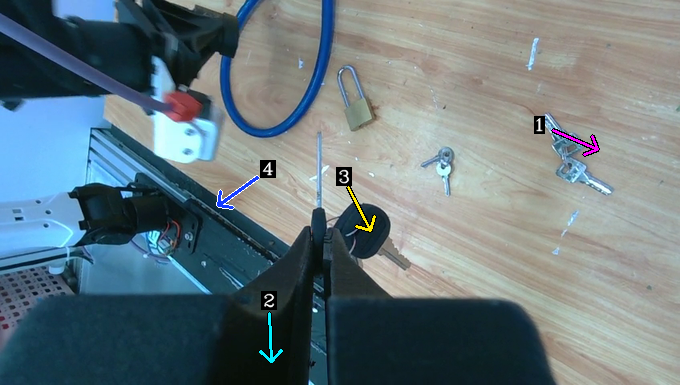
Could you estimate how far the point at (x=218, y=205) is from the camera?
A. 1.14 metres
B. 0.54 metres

B.

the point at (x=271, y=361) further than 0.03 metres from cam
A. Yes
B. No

A.

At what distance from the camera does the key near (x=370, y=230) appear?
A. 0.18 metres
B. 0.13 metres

A.

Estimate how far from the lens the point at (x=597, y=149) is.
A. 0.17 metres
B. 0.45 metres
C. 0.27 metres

C.

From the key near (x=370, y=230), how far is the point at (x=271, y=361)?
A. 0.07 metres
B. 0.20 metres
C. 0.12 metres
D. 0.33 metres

C.

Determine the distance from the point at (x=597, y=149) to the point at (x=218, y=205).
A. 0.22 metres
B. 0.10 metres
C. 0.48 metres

C.

